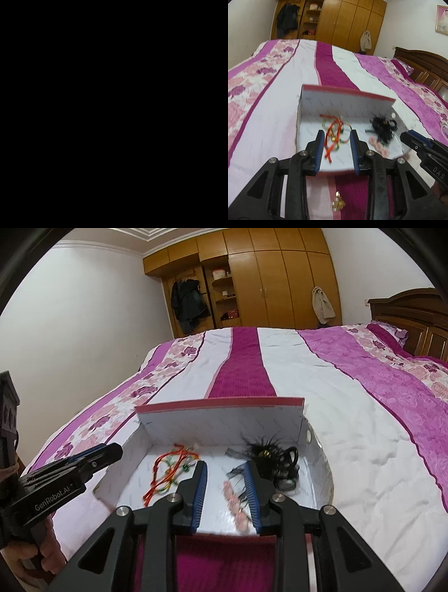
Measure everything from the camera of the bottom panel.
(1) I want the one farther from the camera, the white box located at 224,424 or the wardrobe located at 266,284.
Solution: The wardrobe.
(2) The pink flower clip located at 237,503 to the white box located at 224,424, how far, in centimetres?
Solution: Roughly 12.2 cm.
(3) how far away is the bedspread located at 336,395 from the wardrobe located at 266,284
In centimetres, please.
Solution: Roughly 239.3 cm.
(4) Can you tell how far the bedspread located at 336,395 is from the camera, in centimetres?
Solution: Roughly 34.8 cm.
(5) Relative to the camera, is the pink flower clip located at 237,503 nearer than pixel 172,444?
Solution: Yes.
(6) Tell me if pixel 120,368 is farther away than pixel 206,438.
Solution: Yes.
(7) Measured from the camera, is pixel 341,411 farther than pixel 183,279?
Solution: No.
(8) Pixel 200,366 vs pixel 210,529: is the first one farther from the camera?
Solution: Yes.
